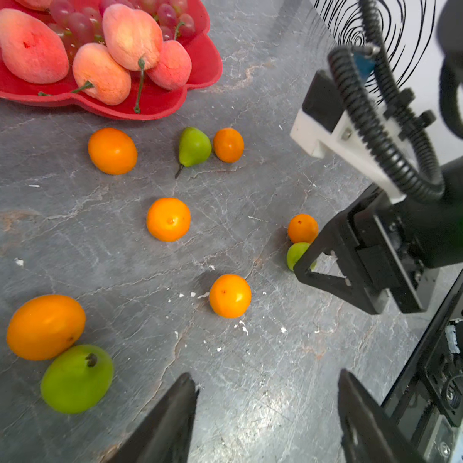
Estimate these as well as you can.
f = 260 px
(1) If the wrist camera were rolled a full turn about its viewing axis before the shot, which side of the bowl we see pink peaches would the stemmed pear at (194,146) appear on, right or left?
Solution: right
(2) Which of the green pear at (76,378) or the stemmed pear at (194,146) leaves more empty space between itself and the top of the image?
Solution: the green pear
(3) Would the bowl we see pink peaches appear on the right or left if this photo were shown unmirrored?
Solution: left
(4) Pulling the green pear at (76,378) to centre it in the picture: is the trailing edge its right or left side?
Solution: left
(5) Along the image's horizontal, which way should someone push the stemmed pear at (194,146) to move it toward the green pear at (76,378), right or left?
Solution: left
